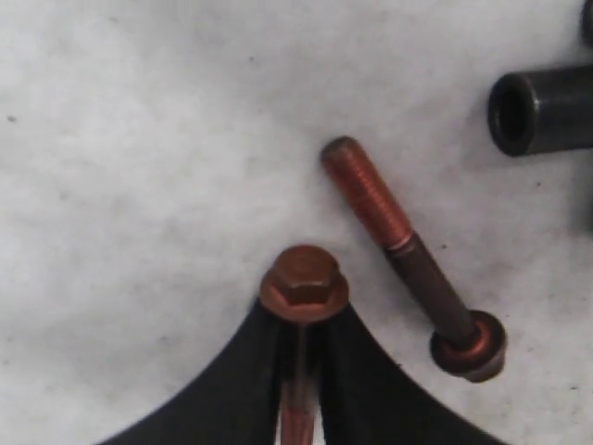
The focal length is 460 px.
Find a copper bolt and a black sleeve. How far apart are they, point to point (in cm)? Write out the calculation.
Copper bolt: pixel (305, 281), depth ≈ 10.0 cm
Black sleeve: pixel (542, 110), depth ≈ 9.5 cm
Gap in the image plane ≈ 6.0 cm
Depth gap = 10.0 - 9.5 = 0.5 cm
Distance = sqrt(gap in the image plane^2 + depth gap^2) = sqrt(6.0^2 + 0.5^2) = 6.0 cm
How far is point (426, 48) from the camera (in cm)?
10.0
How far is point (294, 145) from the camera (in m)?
0.105
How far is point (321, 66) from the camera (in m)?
0.099
